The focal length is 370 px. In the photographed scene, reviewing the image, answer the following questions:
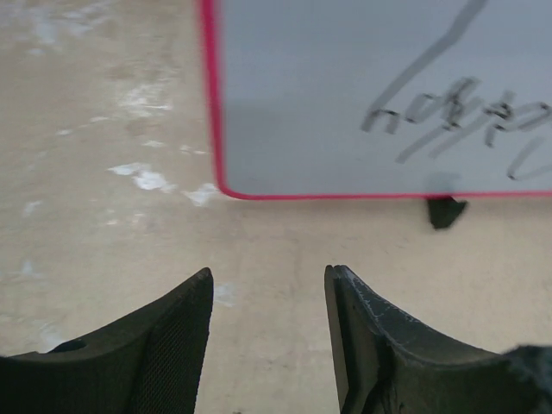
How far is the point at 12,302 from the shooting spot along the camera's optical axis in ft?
0.78

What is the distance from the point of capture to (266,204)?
0.26 m

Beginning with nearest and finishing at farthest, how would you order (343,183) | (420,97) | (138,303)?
(420,97), (343,183), (138,303)

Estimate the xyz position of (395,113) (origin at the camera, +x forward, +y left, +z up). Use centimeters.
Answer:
(15.6, -5.1, 4.0)

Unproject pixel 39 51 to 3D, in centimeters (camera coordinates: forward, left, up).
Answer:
(24.1, 15.0, 9.9)

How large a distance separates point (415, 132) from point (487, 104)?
0.03 metres

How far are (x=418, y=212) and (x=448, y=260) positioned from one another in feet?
0.15

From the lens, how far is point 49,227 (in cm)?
24.0

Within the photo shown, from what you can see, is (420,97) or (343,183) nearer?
(420,97)

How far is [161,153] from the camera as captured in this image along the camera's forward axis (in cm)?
25.0

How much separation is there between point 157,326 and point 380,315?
54 millimetres

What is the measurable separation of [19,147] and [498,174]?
0.30m

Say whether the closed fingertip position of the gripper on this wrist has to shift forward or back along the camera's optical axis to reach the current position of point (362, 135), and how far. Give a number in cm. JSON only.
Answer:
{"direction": "forward", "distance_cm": 2.4}

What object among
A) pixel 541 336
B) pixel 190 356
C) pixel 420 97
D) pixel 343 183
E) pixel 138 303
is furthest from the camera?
pixel 541 336

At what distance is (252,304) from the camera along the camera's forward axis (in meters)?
0.26

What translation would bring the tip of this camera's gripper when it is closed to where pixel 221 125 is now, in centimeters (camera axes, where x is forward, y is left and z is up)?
(1.0, 2.3, 6.0)

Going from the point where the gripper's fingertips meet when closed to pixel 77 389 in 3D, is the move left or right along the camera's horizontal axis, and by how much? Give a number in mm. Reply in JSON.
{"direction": "left", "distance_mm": 27}

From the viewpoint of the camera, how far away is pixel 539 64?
0.13 m

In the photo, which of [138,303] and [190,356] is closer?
[190,356]

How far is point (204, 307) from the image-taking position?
117 mm

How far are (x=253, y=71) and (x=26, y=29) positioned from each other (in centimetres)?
19.9

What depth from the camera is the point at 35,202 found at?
0.24m

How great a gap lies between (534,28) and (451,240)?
0.627 feet

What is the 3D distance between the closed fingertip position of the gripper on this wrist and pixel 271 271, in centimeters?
11.2

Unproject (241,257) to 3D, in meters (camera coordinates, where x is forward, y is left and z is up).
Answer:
(0.256, 0.024, -0.035)

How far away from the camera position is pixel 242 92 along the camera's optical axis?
139mm

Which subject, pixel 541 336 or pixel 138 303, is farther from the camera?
pixel 541 336
